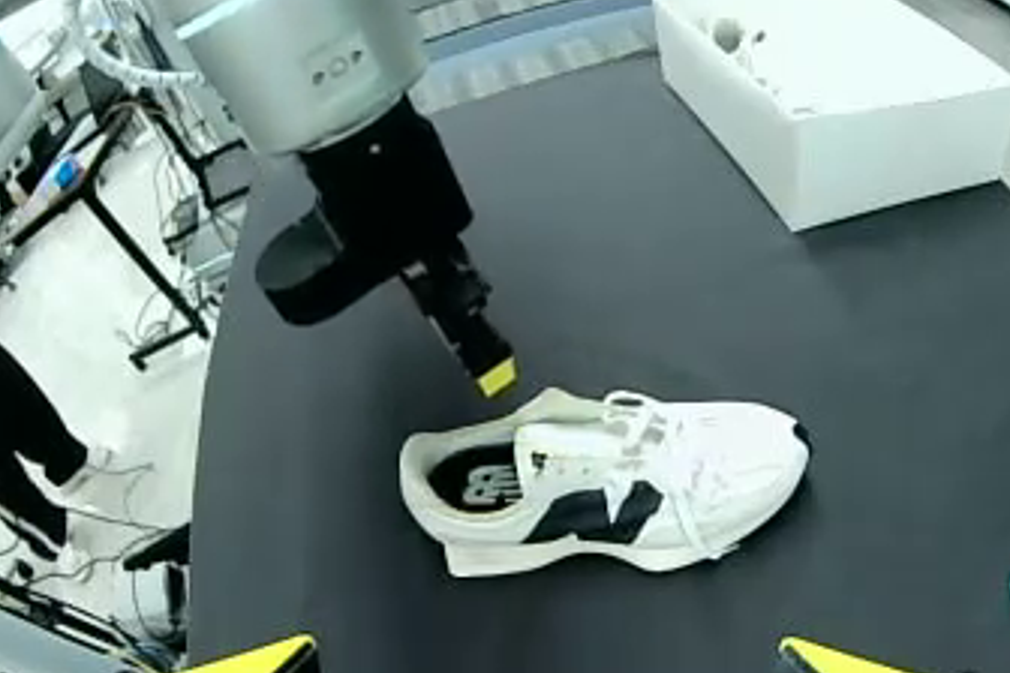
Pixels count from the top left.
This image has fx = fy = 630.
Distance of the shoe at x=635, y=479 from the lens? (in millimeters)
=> Around 410 millimeters.
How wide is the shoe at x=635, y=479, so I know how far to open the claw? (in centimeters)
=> Around 10.8 centimeters.
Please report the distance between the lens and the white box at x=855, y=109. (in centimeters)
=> Around 47.5 centimeters.
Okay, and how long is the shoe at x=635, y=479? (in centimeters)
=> Around 27.8 centimeters.
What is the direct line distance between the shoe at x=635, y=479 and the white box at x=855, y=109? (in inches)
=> Around 15.5 inches.
